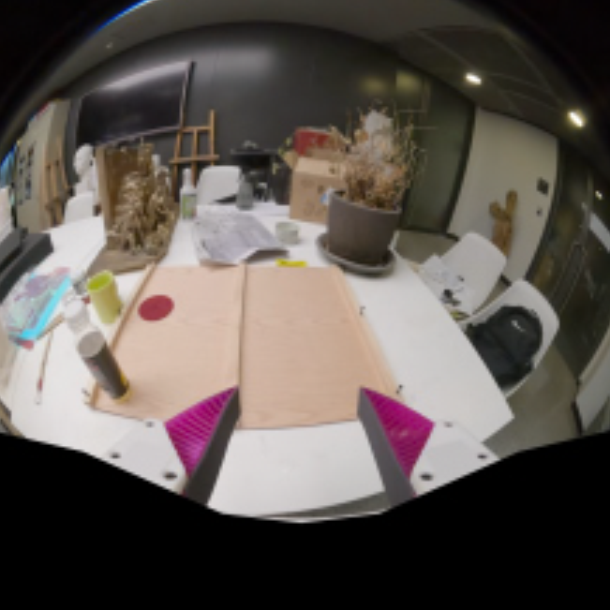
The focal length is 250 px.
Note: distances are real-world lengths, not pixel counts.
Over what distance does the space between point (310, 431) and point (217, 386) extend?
16.8cm

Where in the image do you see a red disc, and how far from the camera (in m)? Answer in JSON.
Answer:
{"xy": [156, 307], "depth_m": 0.489}

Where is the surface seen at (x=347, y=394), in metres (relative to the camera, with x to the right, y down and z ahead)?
(0.072, 0.155, 0.398)

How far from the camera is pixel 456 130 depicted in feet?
8.13

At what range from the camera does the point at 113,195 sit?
0.56 m

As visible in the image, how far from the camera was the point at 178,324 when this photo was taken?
0.47 m

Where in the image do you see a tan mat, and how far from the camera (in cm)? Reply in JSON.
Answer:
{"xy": [268, 338], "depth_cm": 47.8}

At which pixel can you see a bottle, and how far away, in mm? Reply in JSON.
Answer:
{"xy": [99, 361], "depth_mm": 241}

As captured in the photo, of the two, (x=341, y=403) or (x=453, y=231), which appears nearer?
(x=341, y=403)

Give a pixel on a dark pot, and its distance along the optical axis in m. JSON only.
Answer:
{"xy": [361, 234], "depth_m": 0.665}

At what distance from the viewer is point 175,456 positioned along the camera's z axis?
0.07 meters

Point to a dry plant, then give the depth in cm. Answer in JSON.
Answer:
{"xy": [375, 161], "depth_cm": 64.1}

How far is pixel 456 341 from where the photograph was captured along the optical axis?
542 mm

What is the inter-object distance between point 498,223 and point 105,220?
4.03 meters

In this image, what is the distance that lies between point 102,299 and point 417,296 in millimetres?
819

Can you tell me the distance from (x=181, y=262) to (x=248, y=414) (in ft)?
1.68

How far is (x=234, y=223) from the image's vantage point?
89.1cm

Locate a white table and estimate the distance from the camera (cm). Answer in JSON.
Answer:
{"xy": [451, 347], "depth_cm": 52.3}

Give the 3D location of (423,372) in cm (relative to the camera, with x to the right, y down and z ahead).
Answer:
(24.5, 14.1, 45.5)

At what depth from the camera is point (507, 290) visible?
0.90 metres

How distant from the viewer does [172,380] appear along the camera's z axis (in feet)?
1.20

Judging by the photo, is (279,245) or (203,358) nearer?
(203,358)

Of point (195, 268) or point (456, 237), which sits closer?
point (195, 268)
